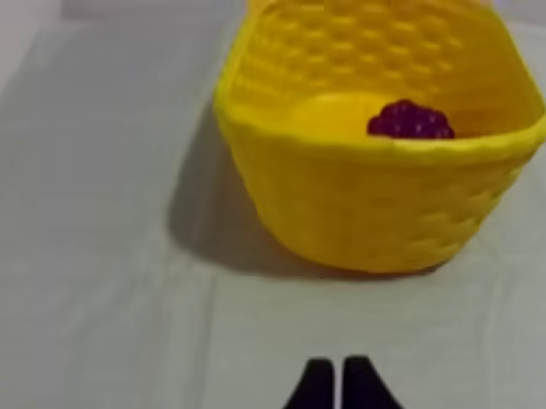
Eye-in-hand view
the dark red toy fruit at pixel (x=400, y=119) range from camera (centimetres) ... 37.8
